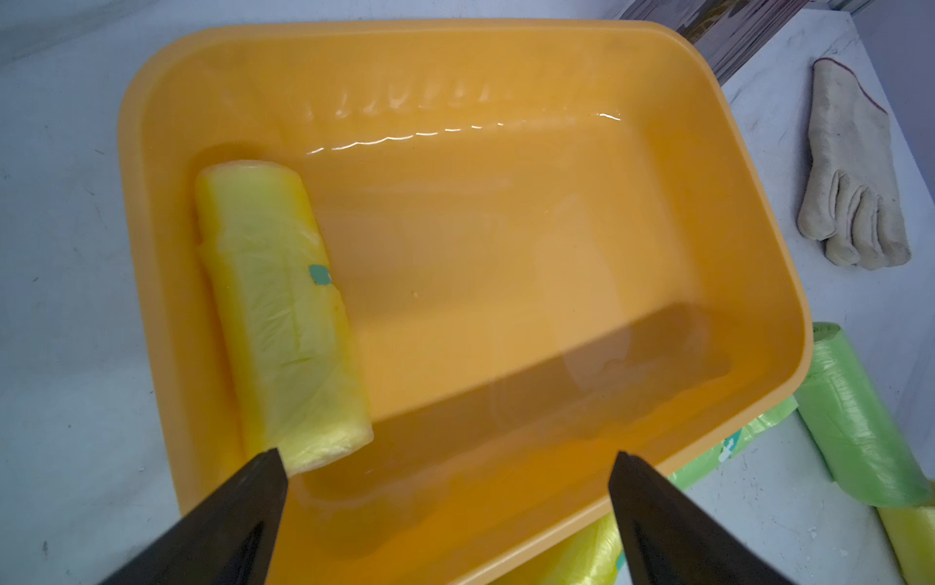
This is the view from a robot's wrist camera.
How far must the end effector travel sideways and vertically to aim directly at the yellow roll at pixel x=277, y=297?
Answer:
Move 0.084 m to the left and 0.017 m up to align with the yellow roll at pixel x=277, y=297.
What is the fingertip distance to the green roll at pixel x=842, y=409?
Answer:
About 0.346 m straight-line.
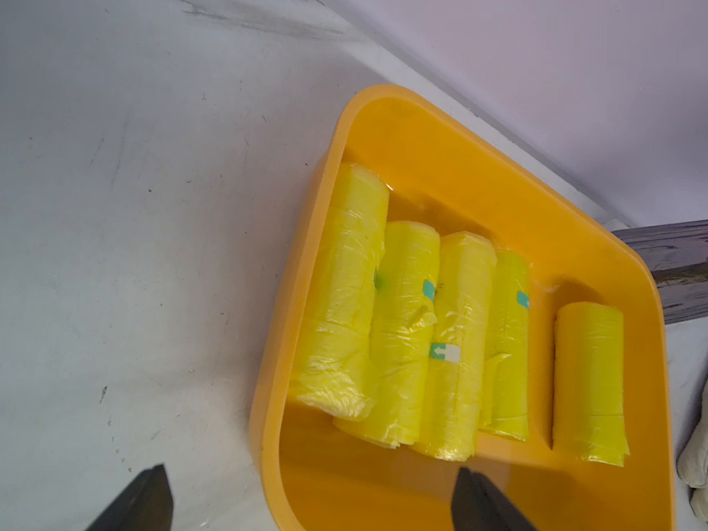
What is the fingertip distance to the yellow roll at pixel x=333, y=344?
Answer:
About 0.106 m straight-line.
